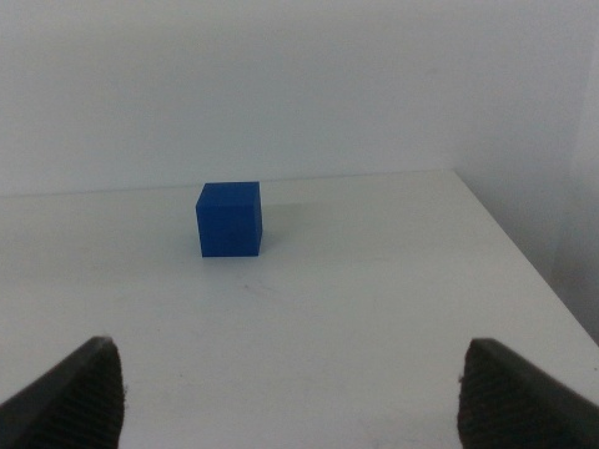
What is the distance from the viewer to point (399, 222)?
0.546m

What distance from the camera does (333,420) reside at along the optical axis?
0.317 meters

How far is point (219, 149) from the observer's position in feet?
2.094

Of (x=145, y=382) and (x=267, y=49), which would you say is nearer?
(x=145, y=382)

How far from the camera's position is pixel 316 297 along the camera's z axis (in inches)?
17.00

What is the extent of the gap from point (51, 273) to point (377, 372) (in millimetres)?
297

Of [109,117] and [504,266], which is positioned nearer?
[504,266]

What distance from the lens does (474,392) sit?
0.375ft

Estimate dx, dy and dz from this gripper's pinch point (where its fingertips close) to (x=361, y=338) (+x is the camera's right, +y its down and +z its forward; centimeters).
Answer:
(4.3, 4.4, 26.6)

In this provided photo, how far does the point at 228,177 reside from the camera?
0.655m

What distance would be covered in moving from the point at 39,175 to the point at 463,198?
18.58 inches

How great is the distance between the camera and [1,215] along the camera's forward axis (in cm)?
60.0

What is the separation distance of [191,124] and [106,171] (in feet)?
0.383

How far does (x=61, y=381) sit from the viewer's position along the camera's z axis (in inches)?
3.57

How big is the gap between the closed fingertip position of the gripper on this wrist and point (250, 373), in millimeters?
246

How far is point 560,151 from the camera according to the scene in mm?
665

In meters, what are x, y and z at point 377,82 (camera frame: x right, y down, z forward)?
(0.083, -0.152, 0.617)

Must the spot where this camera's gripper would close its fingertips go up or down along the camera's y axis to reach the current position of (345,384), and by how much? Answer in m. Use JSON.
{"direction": "down", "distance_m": 0.064}

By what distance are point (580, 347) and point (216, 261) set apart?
0.279 metres

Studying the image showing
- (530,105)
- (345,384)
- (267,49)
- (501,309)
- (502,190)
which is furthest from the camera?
(502,190)

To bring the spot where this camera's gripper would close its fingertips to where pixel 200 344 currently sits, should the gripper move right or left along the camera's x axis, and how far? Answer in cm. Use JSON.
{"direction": "left", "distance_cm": 6.6}

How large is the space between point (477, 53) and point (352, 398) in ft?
1.390

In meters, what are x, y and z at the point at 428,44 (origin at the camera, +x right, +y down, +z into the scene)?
(0.133, -0.188, 0.602)

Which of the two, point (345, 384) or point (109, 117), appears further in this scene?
point (109, 117)

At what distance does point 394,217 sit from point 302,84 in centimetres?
17.9

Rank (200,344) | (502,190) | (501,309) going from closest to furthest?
(200,344), (501,309), (502,190)

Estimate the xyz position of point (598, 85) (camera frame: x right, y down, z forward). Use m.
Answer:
(0.308, -0.144, 0.612)
